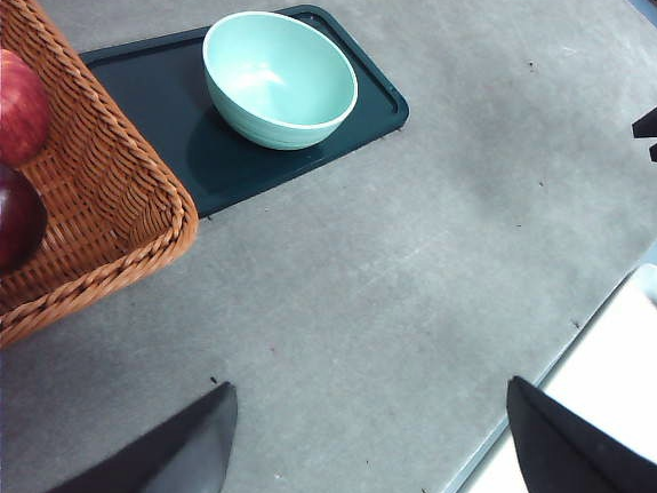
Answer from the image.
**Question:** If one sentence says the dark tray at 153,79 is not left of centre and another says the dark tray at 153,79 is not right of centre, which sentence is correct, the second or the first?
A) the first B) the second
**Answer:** B

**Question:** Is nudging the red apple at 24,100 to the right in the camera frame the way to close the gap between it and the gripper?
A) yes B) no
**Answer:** A

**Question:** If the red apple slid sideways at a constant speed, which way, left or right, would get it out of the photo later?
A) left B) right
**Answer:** B

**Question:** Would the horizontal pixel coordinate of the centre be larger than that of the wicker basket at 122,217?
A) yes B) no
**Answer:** A

